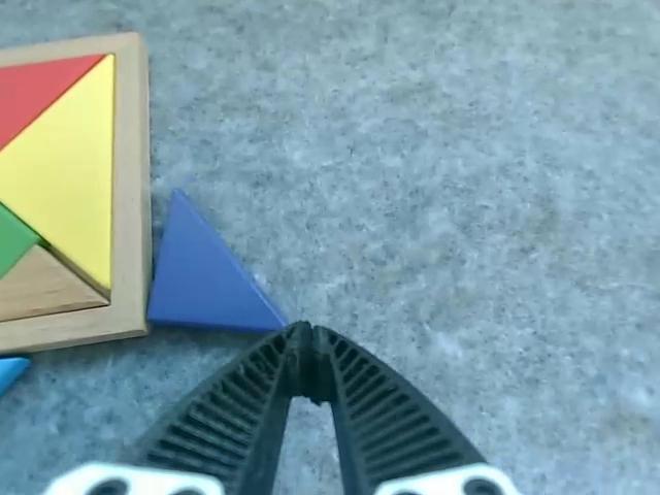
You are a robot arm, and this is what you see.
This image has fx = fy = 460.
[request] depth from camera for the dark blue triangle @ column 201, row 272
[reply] 154 millimeters
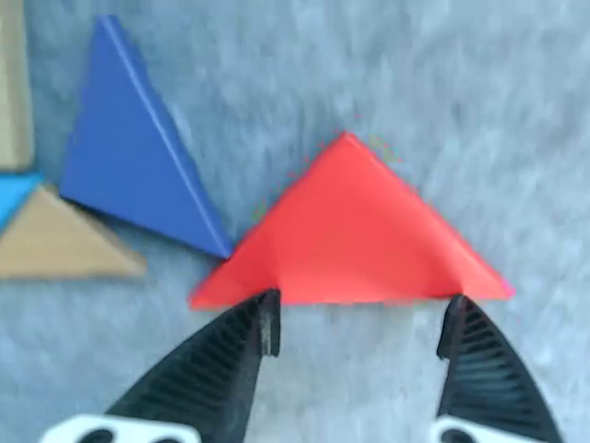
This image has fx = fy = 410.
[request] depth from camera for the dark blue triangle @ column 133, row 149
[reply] 104 millimeters
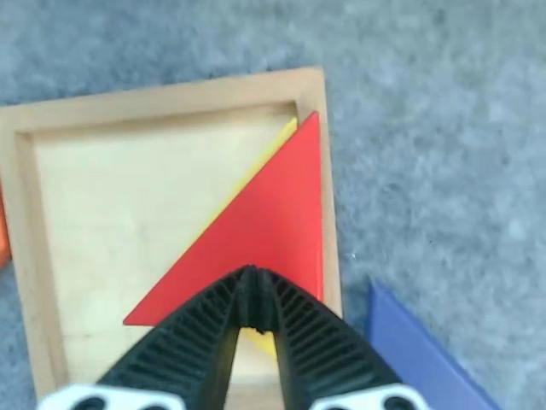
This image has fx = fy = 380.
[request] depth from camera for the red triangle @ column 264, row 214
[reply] 130 millimeters
